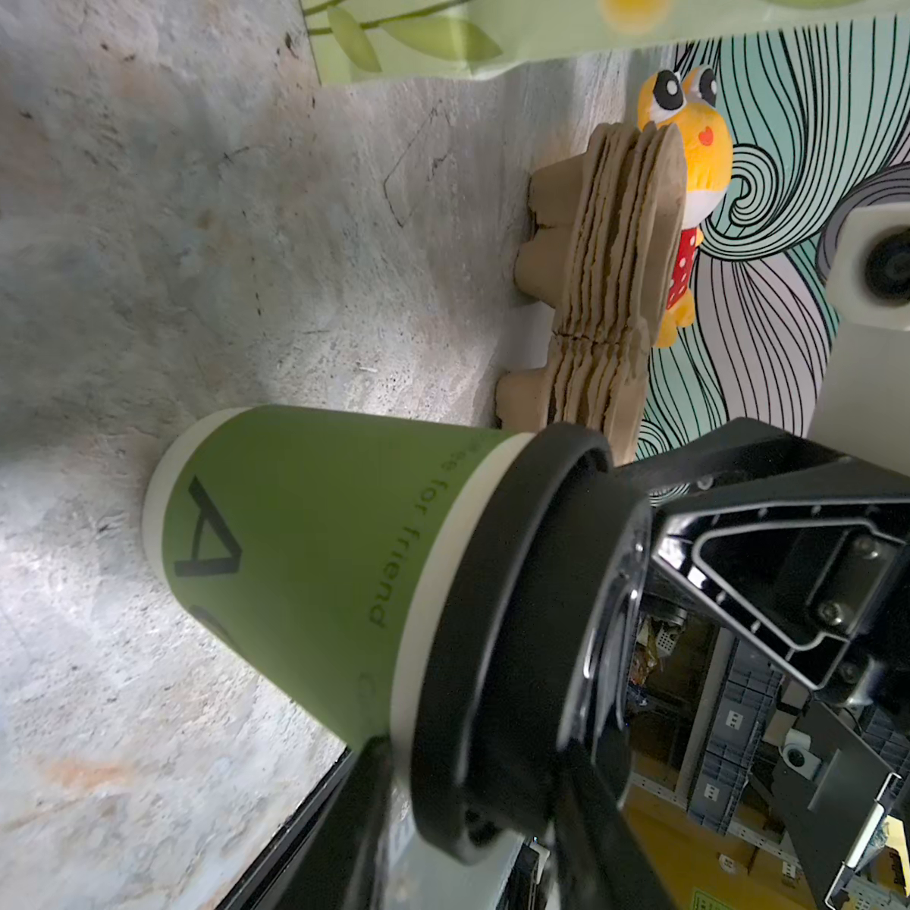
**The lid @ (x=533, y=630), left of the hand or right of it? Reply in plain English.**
In the photo, the lid @ (x=533, y=630) is found to the right of the gripper.

